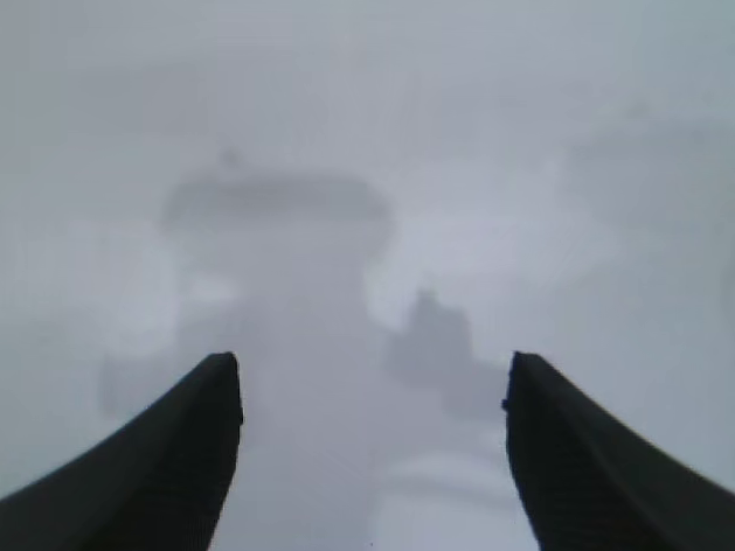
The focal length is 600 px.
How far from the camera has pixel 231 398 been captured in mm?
116

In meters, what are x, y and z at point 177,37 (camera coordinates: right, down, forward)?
(-0.077, -0.096, 0.244)

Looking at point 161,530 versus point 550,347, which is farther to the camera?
point 550,347

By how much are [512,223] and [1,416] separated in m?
0.219

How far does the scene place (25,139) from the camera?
246mm

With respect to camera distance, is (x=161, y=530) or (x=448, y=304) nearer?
(x=161, y=530)

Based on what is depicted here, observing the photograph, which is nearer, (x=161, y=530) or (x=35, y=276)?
(x=161, y=530)

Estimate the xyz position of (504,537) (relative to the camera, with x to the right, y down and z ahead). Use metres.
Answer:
(0.054, 0.103, 0.241)

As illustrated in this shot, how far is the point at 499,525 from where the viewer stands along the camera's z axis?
241mm

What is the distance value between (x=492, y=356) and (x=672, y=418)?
7.4 cm

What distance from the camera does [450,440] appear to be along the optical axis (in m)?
0.242

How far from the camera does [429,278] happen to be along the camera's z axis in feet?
0.794

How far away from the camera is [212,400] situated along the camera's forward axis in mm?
105

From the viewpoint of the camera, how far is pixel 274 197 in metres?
0.244

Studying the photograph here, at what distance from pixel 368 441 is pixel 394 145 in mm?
119

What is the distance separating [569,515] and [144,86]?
0.736 ft

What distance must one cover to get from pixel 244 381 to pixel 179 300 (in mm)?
42

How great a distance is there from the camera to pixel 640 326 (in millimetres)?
240

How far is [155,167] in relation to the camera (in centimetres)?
24.5

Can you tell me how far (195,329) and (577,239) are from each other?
15.7 centimetres

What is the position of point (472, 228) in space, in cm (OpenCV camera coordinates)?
(4.2, -1.9, 24.1)
